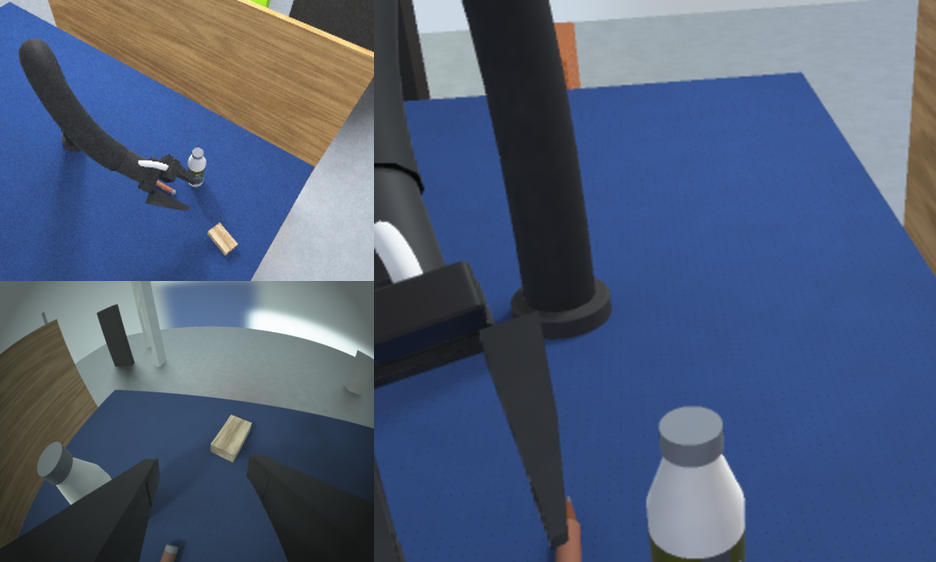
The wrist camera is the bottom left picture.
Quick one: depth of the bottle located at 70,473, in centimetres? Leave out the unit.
8.1
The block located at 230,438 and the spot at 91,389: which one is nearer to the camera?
block located at 230,438
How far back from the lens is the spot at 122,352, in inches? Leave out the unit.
80.6
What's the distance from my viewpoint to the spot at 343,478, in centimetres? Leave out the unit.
14.6
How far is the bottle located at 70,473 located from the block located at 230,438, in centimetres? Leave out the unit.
21.0
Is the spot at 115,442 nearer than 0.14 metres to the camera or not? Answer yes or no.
no
